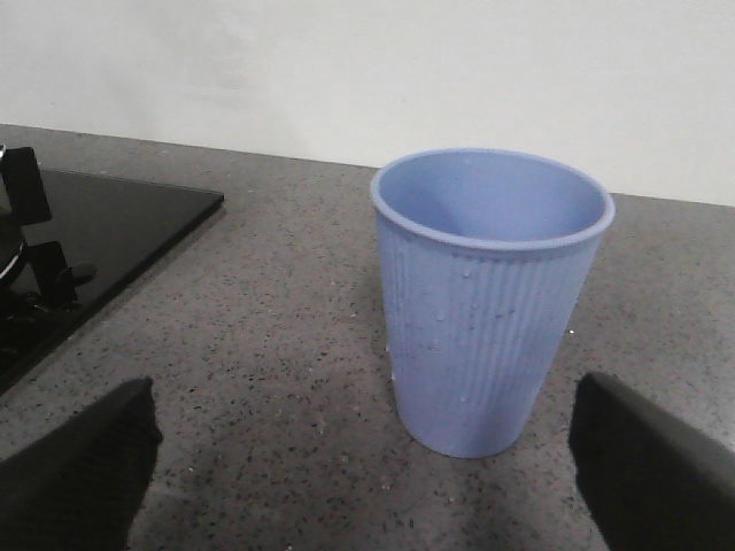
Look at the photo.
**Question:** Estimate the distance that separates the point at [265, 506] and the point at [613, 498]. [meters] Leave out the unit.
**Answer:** 0.146

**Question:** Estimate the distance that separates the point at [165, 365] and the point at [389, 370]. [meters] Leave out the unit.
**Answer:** 0.109

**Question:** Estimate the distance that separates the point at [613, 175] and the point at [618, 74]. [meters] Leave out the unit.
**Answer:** 0.079

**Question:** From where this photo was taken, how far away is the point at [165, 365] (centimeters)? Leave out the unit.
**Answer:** 27.6

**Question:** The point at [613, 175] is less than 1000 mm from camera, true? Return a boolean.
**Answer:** True

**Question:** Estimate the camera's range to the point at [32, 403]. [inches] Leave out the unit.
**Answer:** 10.0

